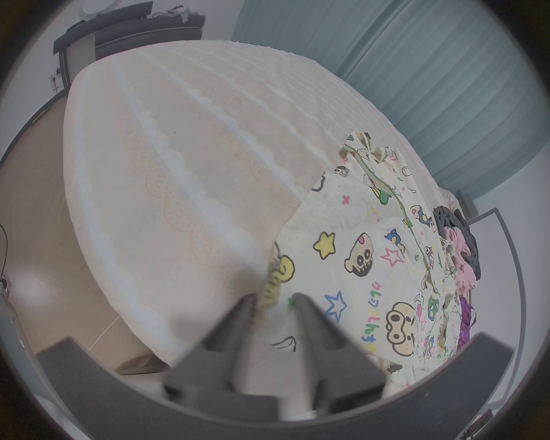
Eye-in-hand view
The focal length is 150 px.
The spot at pixel [257, 159] sits 13.3 centimeters from the camera.
Between the spot at pixel [302, 197] and the spot at pixel [320, 237], the one more in the foreground is the spot at pixel [320, 237].
The distance from the camera to the spot at pixel [236, 96] is 17.0 centimeters.
